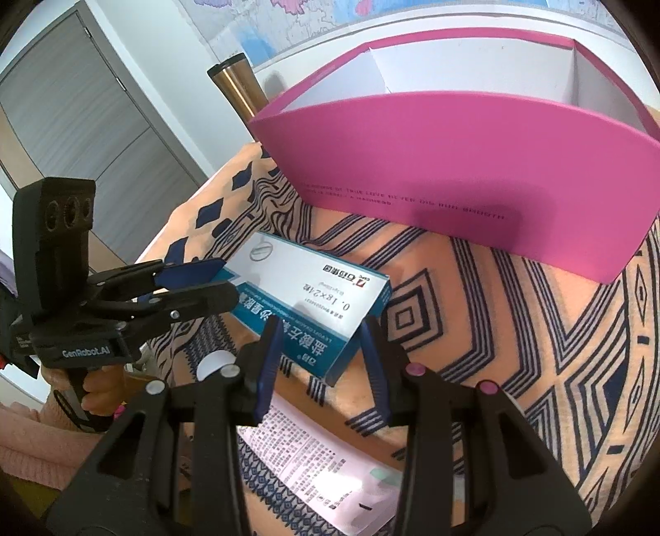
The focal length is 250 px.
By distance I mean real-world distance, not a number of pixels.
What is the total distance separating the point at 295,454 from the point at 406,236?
6.30 inches

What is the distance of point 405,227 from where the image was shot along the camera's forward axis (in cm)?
18.7

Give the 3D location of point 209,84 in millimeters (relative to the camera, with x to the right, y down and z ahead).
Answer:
(-376, -595, 656)

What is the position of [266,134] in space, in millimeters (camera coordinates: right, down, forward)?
(-45, -103, 190)

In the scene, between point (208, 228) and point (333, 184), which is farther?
point (208, 228)

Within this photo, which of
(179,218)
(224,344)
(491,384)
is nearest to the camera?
(491,384)

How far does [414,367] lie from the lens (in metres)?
0.076

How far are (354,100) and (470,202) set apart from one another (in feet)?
0.285

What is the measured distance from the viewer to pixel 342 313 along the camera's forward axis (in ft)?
0.420

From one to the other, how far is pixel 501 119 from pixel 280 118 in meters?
0.142

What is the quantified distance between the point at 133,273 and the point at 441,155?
0.221 metres

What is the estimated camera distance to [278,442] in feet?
0.337

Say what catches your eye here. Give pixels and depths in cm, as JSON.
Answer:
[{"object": "printed leaflet", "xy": [317, 466], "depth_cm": 9.1}]

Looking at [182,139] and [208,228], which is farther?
[182,139]

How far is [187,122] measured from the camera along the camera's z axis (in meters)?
1.020

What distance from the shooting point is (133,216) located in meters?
1.086

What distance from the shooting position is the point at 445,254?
0.157 meters

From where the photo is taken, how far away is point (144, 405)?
0.053 metres
